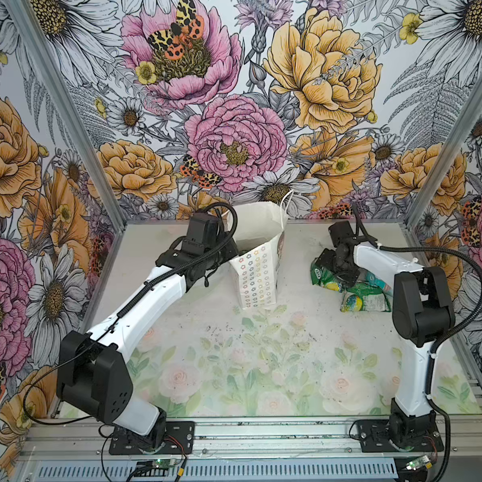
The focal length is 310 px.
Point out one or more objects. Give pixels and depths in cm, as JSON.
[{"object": "aluminium front rail", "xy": [228, 449], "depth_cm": 74.7}]
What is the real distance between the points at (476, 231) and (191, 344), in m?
0.92
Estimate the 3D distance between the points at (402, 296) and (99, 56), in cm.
95.1
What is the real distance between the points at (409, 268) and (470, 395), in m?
0.50
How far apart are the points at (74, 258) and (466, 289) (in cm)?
124.1
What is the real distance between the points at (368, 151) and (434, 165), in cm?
24.6
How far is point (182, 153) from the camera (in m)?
1.04
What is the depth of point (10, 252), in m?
0.71
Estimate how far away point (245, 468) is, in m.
0.72
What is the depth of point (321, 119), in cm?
95.4
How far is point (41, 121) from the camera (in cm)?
81.2
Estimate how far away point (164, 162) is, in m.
1.07
